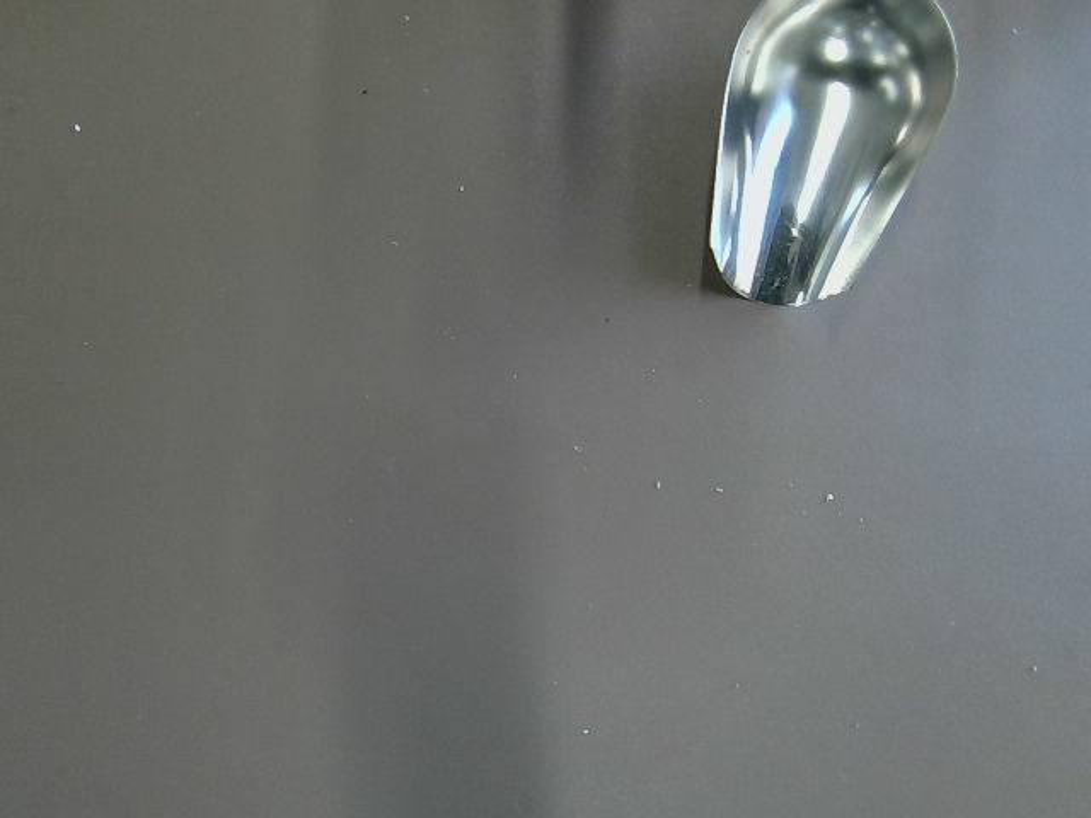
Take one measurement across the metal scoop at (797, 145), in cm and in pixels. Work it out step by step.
True size ≈ 9.2 cm
Edge pixels: (717, 136), (919, 160)
Size in the image = √((919 − 717)² + (160 − 136)²) = 203 px
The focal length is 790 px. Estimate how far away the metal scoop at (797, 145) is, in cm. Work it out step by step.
Depth = focal length × true size / size in the image = 790 × 9.2 / 203 = 35.8 cm
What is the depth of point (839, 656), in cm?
37.0
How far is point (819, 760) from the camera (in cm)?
36.7
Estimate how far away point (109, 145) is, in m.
0.400
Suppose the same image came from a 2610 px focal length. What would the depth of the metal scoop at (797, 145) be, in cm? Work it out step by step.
Depth = focal length × true size / size in the image = 2610 × 9.2 / 203 = 118.3 cm
